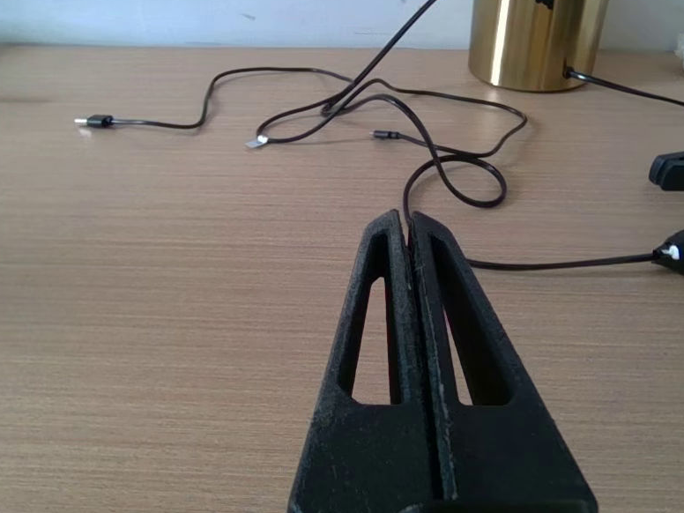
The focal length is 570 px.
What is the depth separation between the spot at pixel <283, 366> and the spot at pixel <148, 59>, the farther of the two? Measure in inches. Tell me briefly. by 11.8 inches
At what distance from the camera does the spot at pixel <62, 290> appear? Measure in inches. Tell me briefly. I'd say 12.9 inches.
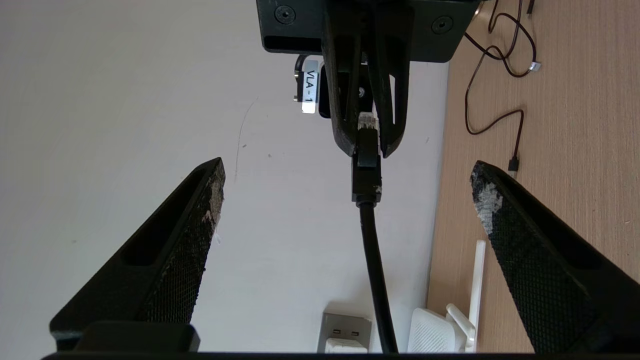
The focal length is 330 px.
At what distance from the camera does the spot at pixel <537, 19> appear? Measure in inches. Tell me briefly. I'd say 17.7 inches.
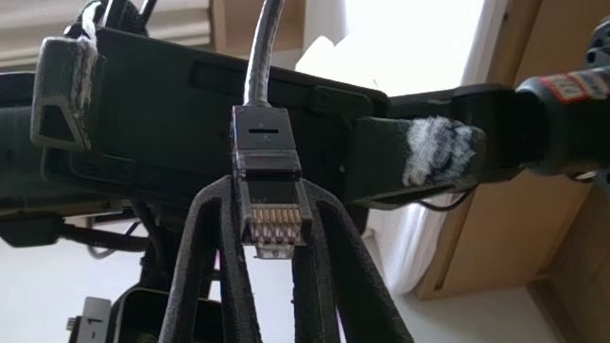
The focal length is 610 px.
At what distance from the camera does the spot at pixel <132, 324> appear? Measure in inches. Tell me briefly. I'd say 8.1 inches.
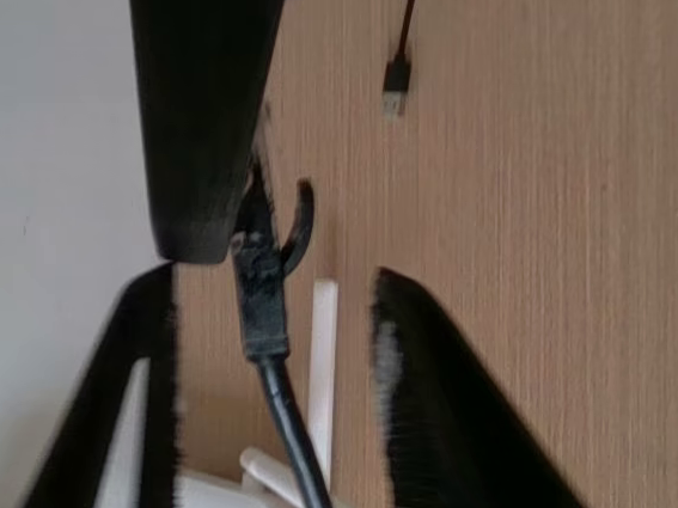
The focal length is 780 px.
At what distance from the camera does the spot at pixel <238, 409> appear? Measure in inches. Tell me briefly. I'd say 18.6 inches.
